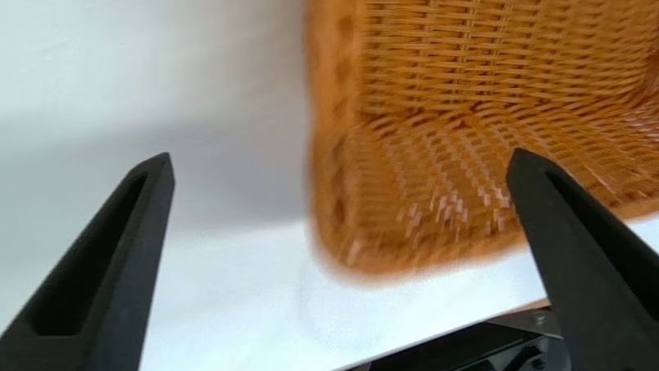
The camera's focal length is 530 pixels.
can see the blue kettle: 0
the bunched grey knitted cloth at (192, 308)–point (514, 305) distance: Not in view
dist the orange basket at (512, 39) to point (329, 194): 0.150 meters
